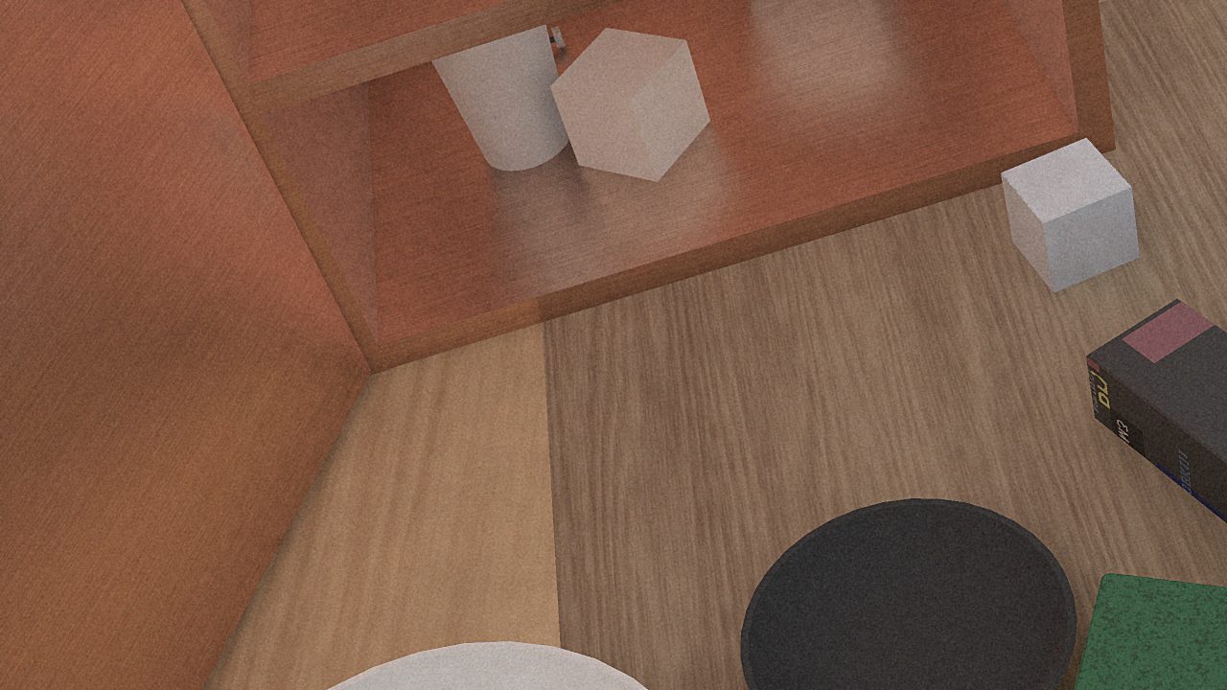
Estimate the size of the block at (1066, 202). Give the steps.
Actual span ≈ 5.6 cm
Endpoints: (1047, 154), (1096, 274)
Span in pixels = √((1096 − 1047)² + (274 − 154)²) = 130 px
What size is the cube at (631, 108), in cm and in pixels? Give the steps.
Actual span ≈ 8.3 cm
Endpoints: (607, 27), (653, 180)
Span in pixels = √((653 − 607)² + (180 − 27)²) = 160 px
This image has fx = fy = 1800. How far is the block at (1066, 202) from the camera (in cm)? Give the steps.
Distance from the camera = focal length × actual span ÷ span in pixels = 1800 × 5.6 ÷ 130 = 77.5 cm
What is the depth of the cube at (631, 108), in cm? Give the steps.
Distance from the camera = focal length × actual span ÷ span in pixels = 1800 × 8.3 ÷ 160 = 93.4 cm
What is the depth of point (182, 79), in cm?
72.6
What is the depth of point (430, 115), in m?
0.99
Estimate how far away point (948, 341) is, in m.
0.77
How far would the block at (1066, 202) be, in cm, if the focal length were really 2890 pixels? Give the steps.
Distance from the camera = focal length × actual span ÷ span in pixels = 2890 × 5.6 ÷ 130 = 124.5 cm
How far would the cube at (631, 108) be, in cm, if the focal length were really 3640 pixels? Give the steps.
Distance from the camera = focal length × actual span ÷ span in pixels = 3640 × 8.3 ÷ 160 = 188.8 cm
